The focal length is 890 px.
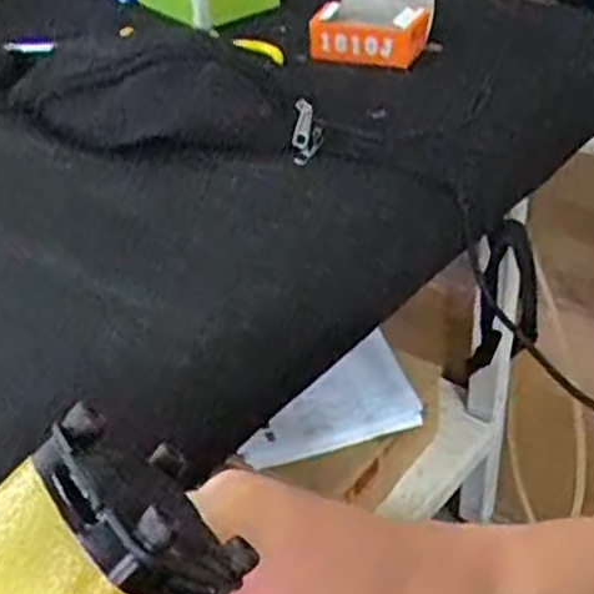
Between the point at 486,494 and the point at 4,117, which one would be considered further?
the point at 486,494

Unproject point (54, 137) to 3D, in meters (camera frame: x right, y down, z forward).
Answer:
(-0.199, -0.130, 0.740)

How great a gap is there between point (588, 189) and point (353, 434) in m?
0.387

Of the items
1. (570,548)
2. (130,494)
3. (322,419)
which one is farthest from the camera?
(322,419)

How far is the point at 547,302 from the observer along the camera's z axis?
1085 mm

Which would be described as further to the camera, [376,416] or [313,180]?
[376,416]

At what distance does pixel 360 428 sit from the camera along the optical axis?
3.469 ft

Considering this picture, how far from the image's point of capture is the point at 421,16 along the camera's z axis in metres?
0.860

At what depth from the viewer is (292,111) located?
2.364ft

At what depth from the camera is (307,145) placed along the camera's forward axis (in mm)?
722

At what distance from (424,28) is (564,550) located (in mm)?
675

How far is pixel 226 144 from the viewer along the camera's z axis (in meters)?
0.722

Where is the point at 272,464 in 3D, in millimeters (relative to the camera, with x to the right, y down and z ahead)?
(-28, 196, 1031)

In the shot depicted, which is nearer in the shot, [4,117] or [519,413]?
[4,117]

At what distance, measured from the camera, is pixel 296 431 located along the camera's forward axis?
3.460ft

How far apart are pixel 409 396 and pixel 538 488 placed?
292 mm

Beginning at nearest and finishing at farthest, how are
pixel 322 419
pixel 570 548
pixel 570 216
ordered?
pixel 570 548 → pixel 570 216 → pixel 322 419

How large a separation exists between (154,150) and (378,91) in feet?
0.881

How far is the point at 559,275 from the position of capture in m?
1.043

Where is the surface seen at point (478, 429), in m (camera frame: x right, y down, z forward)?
(0.242, 0.177, 1.171)

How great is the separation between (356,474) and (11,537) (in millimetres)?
880

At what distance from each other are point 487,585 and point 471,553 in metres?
0.011

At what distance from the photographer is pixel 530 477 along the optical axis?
1.219 meters
